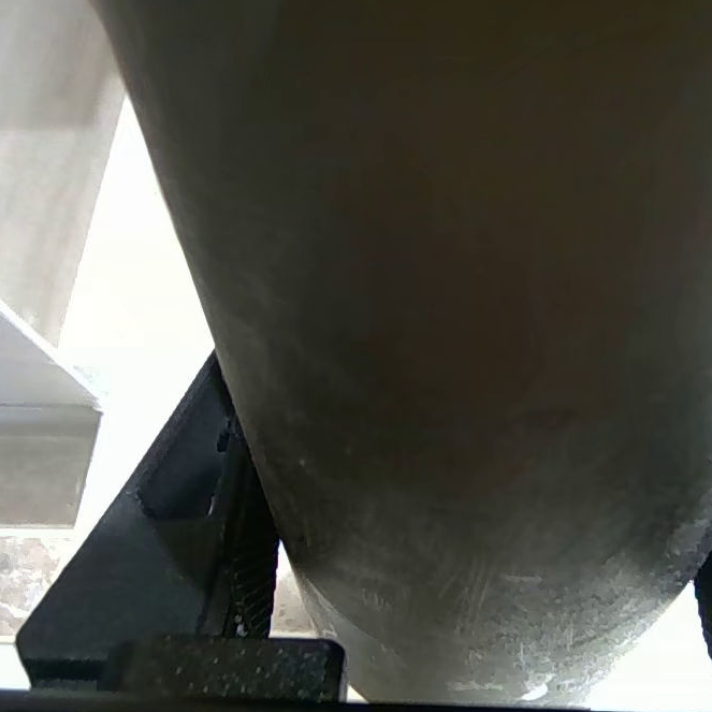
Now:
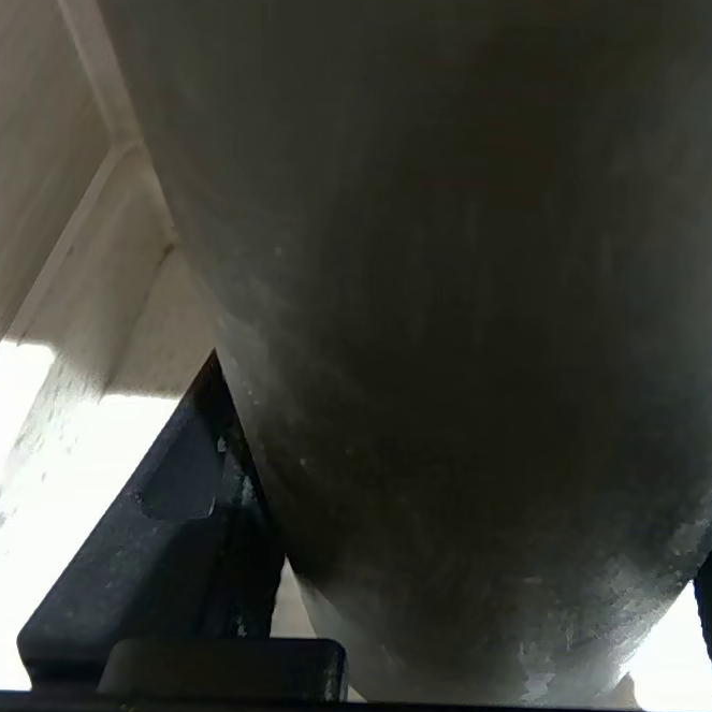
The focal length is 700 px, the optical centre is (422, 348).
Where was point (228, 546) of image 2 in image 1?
on the gripper
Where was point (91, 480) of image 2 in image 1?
hidden
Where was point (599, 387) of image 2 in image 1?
on the gripper
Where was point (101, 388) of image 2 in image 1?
hidden
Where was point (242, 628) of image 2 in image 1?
on the gripper
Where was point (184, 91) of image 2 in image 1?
on the gripper
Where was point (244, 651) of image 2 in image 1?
on the gripper
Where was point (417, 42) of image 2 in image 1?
on the gripper
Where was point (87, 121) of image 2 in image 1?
out of view
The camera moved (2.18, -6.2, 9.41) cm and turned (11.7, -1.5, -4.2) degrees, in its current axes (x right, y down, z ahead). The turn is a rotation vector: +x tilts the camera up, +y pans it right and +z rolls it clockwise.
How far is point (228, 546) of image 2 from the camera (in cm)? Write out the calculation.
Match in image 1: it moves with the camera, so can't triangulate
Depth by eye ≈ 8.5 cm
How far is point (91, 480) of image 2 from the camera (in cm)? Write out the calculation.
Match in image 1: hidden, so can't triangulate
Depth by eye ≈ 25.9 cm
